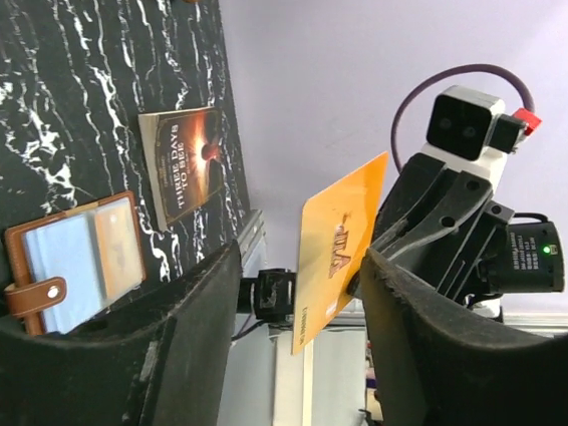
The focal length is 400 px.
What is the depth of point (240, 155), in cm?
82.0
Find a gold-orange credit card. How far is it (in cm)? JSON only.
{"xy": [121, 264], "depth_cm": 39.9}
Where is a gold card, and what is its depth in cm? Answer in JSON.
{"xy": [337, 218], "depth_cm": 14.8}
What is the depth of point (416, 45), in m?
0.75
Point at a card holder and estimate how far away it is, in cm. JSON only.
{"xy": [74, 259], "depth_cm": 33.9}
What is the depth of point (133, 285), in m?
0.42
